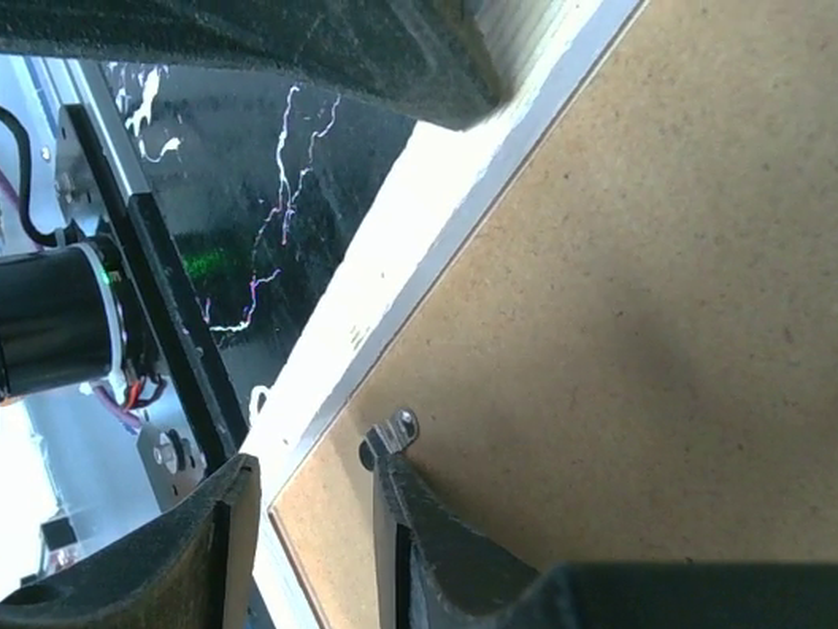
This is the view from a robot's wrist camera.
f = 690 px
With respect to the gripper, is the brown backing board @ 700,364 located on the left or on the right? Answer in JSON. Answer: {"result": "right"}
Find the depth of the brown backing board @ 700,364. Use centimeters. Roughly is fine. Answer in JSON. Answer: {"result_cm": 9}
